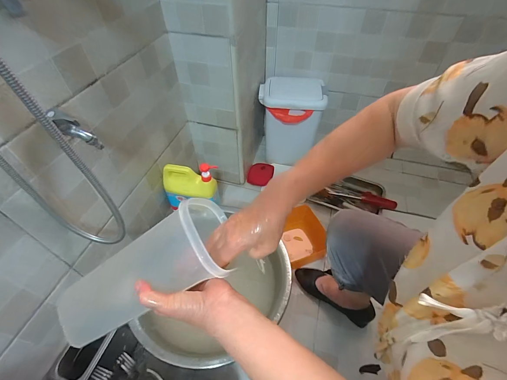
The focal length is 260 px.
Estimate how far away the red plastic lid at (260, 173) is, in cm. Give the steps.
Edges: (247, 174), (273, 174)
Physical size ≈ 12.0 cm
Size in the image = 273 - 247 = 26 px
Depth = focal length * physical size / size in the image = 260 * 12.0 / 26 = 120.0 cm
